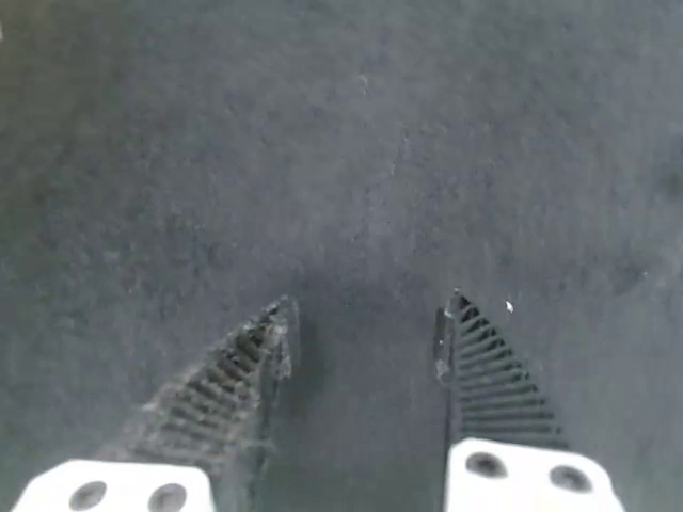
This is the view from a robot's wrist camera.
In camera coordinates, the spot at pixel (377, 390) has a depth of 140 mm.
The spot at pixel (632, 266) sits 164 mm from the camera.
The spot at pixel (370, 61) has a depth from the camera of 130 mm.
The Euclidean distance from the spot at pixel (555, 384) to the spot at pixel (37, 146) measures 162 mm.
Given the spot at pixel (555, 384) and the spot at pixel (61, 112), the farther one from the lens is the spot at pixel (555, 384).
